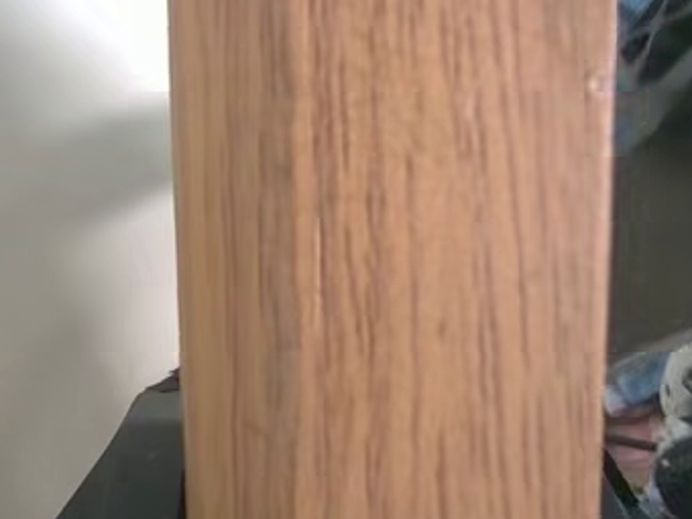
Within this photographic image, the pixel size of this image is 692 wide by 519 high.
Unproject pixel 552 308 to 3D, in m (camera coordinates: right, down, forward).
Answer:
(0.014, 0.003, 0.056)

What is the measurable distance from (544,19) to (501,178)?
0.036ft

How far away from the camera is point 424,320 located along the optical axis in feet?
0.179

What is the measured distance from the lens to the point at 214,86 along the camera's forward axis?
56 millimetres

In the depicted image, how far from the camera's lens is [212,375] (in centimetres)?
5.6

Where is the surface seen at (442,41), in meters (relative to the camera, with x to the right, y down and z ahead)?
(0.006, -0.014, 0.055)

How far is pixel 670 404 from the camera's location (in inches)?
13.62

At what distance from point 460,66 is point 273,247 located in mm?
17

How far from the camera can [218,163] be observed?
0.055 m

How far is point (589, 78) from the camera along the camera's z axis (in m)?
0.056

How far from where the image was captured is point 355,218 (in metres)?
0.054

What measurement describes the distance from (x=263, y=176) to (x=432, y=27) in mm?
15

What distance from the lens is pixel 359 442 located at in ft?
0.177

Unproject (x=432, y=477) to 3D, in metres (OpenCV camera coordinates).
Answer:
(0.006, 0.015, 0.055)

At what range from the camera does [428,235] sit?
55mm
